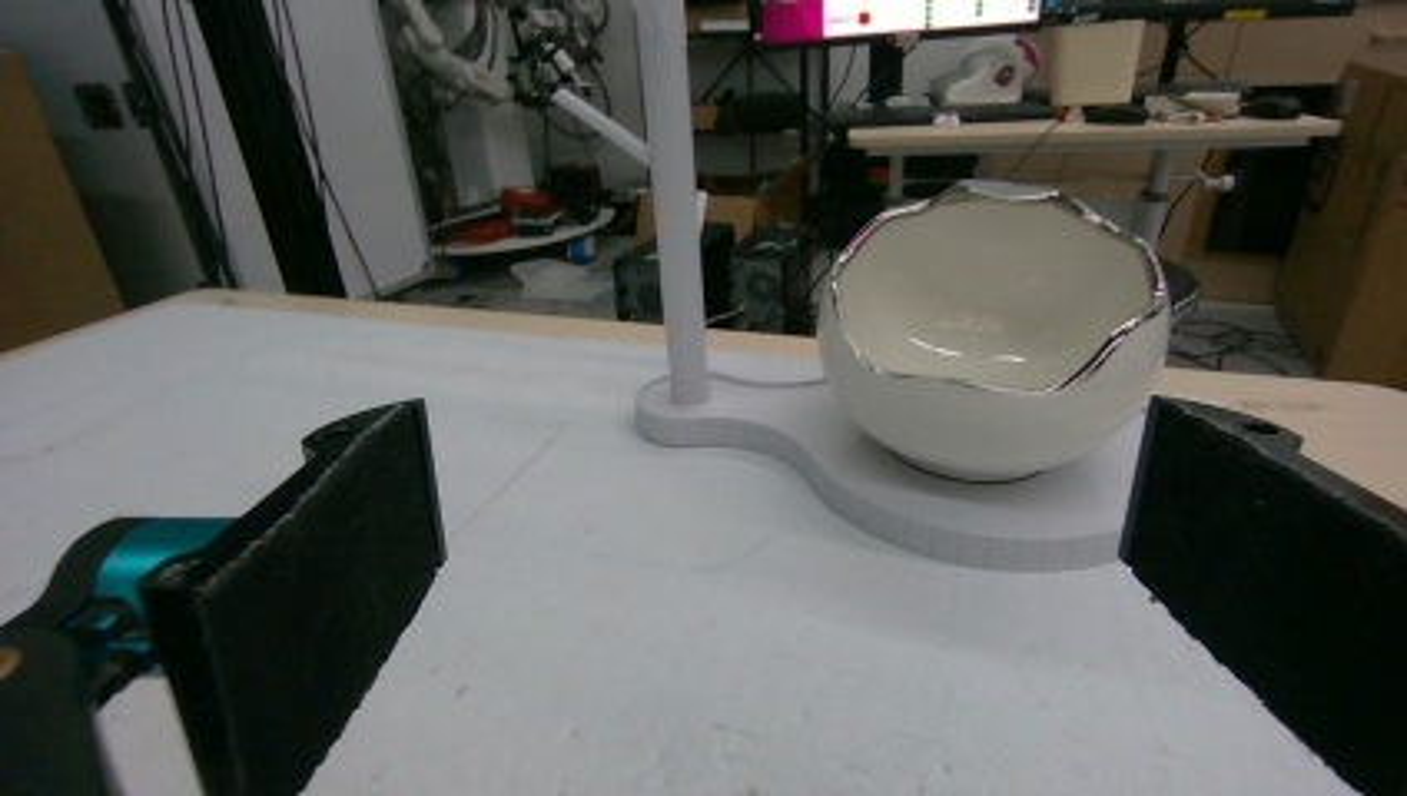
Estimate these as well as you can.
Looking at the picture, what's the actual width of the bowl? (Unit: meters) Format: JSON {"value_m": 0.124}
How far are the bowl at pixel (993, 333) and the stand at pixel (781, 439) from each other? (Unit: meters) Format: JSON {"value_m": 0.106}
